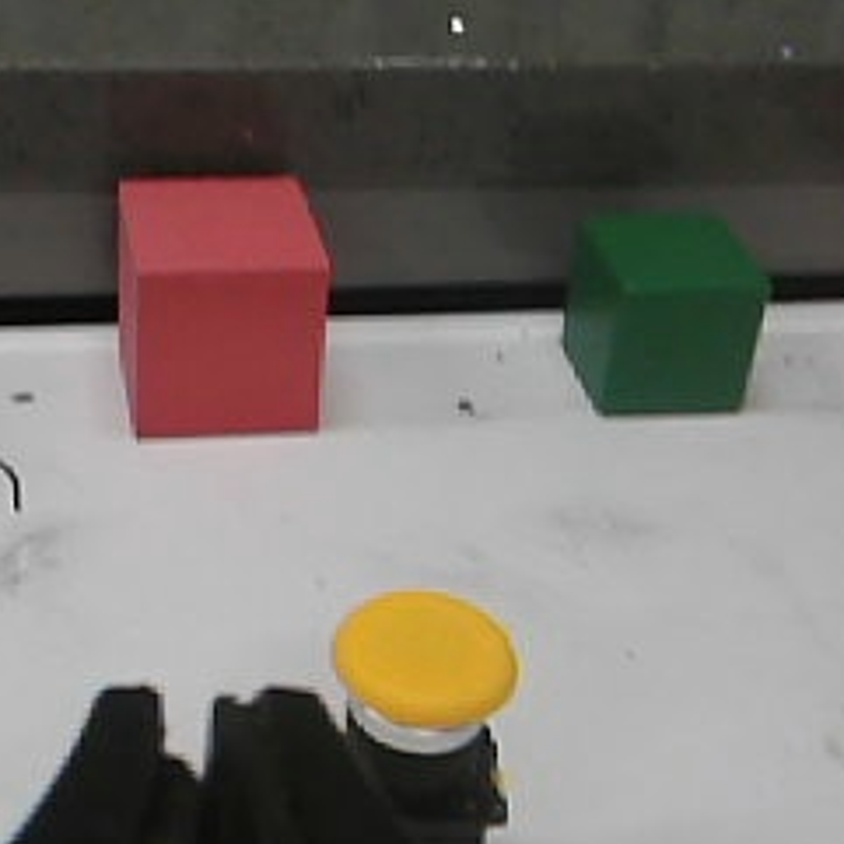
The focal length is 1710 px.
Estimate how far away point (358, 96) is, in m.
0.558
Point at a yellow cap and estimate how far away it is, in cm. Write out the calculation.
Location: (422, 656)
Endpoints: (334, 660), (516, 660)
Size in pixels = 516 − 334 = 182 px
Actual size ≈ 3.7 cm
Distance from the camera = focal length × actual size ÷ size in pixels = 1710 × 3.7 ÷ 182 = 34.8 cm
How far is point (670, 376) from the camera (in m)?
0.555
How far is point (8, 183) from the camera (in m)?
0.563
